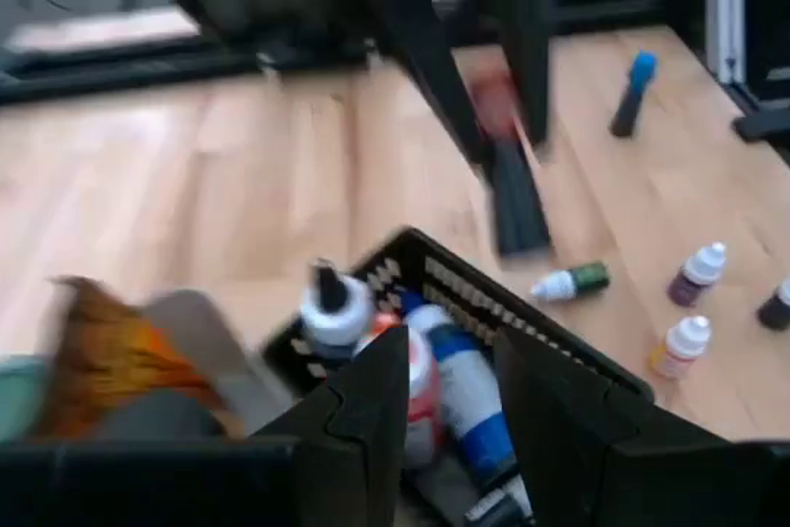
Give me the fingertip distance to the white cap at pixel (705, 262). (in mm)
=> Approx. 213 mm.
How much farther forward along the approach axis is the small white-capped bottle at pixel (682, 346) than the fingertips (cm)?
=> Approx. 11.7 cm.
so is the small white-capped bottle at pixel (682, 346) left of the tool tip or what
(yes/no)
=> No.
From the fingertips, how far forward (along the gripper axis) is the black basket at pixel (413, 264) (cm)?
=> Approx. 17.2 cm.
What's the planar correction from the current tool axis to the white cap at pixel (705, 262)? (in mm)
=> Right by 151 mm, down by 30 mm.
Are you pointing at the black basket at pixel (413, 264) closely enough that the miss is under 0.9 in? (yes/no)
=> No.
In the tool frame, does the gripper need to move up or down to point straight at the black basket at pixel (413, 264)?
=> Down.
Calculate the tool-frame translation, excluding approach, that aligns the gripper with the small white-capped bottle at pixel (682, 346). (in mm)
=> Right by 128 mm, down by 65 mm.
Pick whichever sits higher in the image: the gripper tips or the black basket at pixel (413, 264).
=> The black basket at pixel (413, 264).
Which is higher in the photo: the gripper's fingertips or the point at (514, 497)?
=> The gripper's fingertips.
